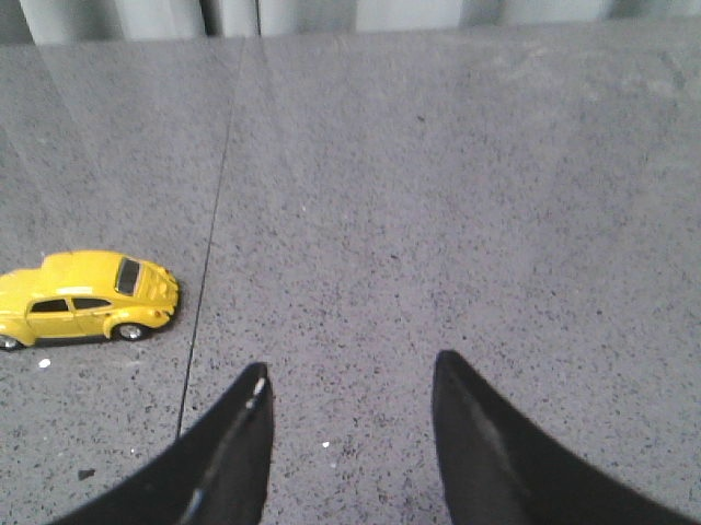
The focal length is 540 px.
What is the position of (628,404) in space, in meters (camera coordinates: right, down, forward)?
(0.144, 0.079, 0.280)

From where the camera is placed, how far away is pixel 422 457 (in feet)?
0.856

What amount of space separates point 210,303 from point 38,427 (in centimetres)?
10.8

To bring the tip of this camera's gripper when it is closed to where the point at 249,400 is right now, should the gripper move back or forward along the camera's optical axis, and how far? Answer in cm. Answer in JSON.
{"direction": "back", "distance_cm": 2.3}

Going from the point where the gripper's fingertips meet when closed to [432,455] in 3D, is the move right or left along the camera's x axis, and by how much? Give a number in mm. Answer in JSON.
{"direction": "right", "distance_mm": 38}

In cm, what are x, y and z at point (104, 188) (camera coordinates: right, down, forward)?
(-18.4, -4.7, 41.2)

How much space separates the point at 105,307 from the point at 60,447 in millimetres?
72

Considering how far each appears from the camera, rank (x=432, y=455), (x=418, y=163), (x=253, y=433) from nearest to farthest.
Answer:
(x=253, y=433), (x=432, y=455), (x=418, y=163)

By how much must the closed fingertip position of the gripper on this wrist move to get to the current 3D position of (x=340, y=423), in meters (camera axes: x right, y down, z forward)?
(-0.007, 0.056, 0.157)

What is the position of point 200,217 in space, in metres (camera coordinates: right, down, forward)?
(-0.105, -0.024, 0.388)

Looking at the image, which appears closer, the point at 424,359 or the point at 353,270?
the point at 424,359

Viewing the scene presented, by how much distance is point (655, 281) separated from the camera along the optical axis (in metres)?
0.338

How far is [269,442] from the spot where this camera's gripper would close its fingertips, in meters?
0.022

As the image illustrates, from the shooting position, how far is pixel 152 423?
0.276 metres

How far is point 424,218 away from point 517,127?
147 millimetres

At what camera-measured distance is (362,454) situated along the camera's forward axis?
0.263 metres

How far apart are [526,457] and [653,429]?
0.241 metres

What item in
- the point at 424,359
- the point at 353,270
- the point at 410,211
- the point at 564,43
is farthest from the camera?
the point at 564,43

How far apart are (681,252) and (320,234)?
0.239 metres

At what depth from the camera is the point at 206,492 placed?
0.223 feet

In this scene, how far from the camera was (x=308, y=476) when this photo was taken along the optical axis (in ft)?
0.838

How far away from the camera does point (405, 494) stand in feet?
0.817

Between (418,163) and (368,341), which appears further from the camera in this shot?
(418,163)

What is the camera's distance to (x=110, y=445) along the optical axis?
0.268 m

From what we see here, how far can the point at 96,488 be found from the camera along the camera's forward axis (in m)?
0.253

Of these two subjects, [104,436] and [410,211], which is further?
[410,211]

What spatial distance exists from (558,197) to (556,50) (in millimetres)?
245
